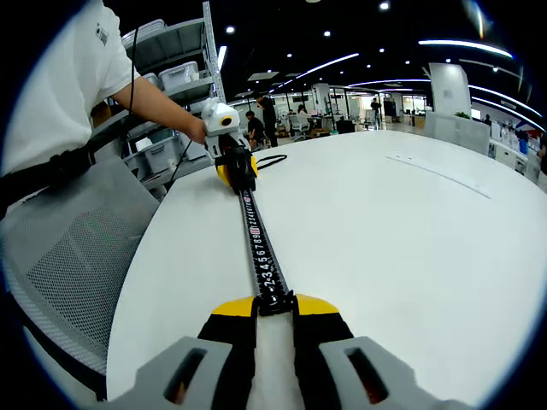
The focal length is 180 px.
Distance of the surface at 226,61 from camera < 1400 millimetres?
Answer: No
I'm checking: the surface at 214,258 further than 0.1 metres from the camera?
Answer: Yes
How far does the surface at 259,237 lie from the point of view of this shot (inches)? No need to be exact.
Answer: 8 inches or so.
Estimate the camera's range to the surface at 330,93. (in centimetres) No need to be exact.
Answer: 508 centimetres.
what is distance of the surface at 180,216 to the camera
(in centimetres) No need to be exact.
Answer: Looks like 30 centimetres.
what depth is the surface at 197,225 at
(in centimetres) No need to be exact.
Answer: The surface at 197,225 sits about 26 centimetres away.
